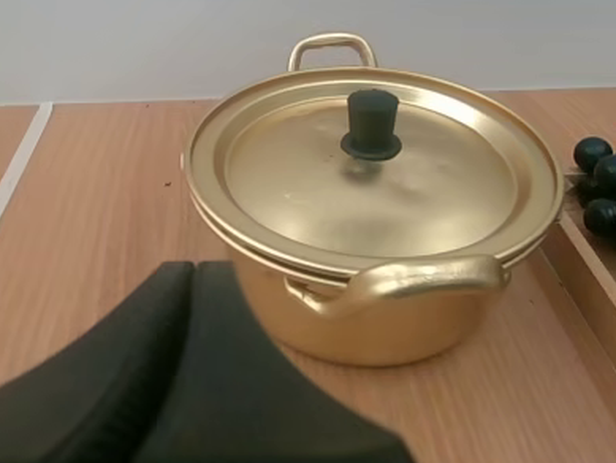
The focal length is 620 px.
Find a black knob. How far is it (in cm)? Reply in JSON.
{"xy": [372, 140], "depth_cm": 28.0}
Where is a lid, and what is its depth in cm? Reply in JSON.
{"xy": [298, 167], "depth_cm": 27.9}
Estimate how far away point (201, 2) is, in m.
0.459
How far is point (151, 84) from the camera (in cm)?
49.3
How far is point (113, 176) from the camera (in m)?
0.408
